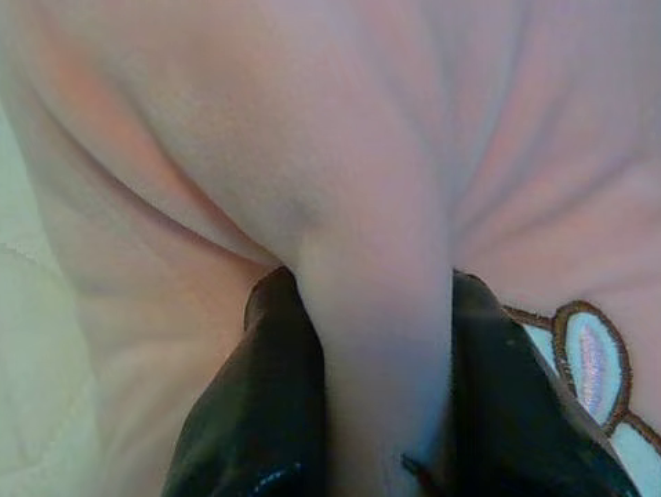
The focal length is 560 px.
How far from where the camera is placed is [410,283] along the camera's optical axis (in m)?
0.06

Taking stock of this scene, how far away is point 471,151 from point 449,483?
0.06 m

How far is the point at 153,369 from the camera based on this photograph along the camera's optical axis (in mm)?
120

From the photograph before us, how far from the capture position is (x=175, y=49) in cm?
7.2

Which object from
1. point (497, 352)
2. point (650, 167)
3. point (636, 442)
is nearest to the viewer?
point (497, 352)

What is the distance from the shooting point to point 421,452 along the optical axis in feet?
0.21

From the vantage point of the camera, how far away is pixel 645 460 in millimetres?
94

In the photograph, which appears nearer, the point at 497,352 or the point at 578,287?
the point at 497,352

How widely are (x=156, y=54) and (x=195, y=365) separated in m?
0.06

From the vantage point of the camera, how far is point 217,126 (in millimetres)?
70

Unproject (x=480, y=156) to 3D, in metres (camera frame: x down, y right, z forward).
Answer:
(-0.016, 0.027, 0.100)

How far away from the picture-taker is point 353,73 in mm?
67

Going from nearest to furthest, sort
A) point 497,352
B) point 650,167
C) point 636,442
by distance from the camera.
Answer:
point 497,352 < point 636,442 < point 650,167

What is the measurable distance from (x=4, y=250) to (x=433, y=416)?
14.4cm

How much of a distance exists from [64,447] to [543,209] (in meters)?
0.12

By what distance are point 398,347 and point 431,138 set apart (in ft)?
0.09

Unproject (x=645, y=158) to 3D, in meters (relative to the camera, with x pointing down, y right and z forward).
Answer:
(-0.020, 0.070, 0.124)

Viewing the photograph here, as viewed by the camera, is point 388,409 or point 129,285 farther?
point 129,285

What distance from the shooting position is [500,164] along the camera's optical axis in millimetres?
104

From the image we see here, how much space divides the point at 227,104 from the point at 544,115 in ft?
0.22

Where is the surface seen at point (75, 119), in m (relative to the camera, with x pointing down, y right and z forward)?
(-0.021, -0.041, 0.090)

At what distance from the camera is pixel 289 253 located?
70 millimetres

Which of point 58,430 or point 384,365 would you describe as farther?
point 58,430
